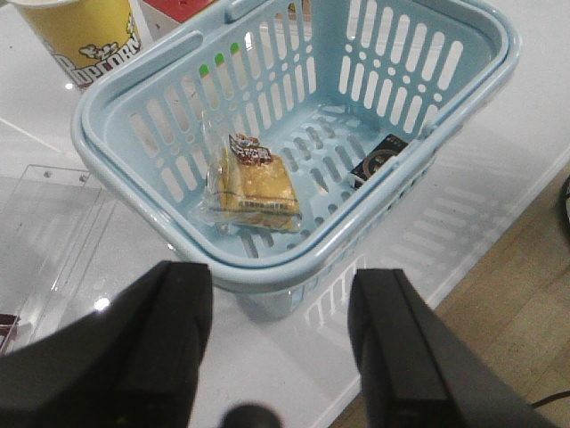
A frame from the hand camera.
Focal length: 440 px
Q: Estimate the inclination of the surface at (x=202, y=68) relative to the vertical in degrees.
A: Approximately 1 deg.
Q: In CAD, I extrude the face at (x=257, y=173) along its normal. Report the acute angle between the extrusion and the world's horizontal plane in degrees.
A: Approximately 61 deg.
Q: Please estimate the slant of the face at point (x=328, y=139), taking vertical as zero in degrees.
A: Approximately 90 deg.
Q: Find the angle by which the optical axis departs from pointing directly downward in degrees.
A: Approximately 30 deg.
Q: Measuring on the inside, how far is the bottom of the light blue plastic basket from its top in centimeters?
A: Approximately 18.2 centimetres.
